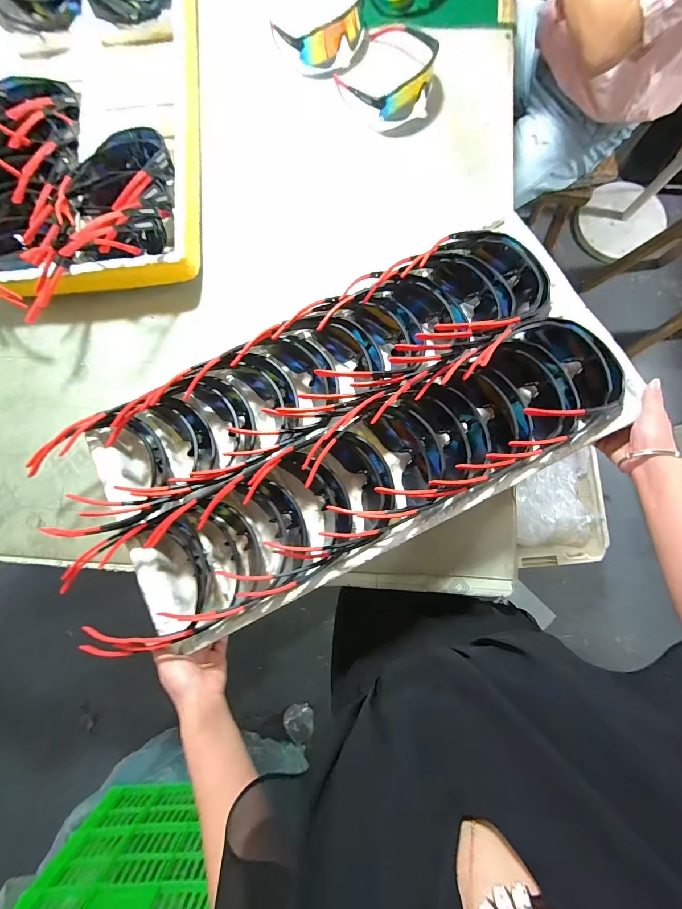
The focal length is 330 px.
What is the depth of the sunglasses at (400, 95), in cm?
57.3
